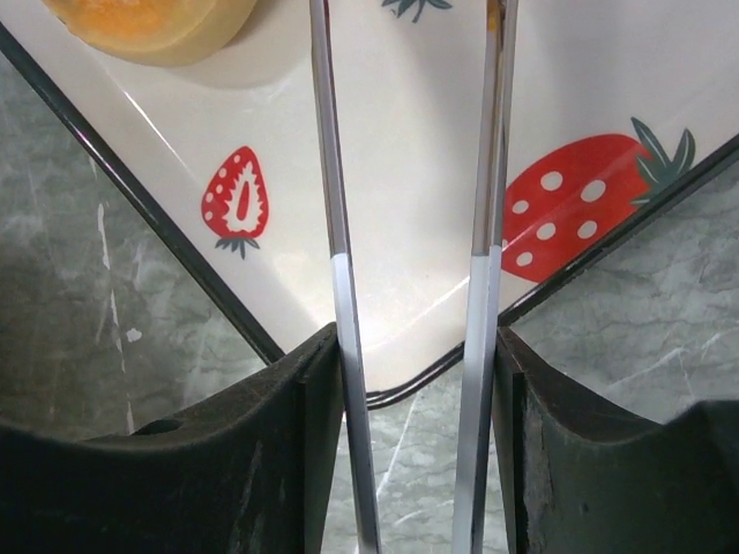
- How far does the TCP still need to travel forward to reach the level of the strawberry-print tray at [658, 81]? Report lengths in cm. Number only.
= 8.0
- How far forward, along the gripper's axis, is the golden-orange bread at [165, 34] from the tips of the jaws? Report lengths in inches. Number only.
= 3.6
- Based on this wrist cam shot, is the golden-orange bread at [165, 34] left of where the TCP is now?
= Yes
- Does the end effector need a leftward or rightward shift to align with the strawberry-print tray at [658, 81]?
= right
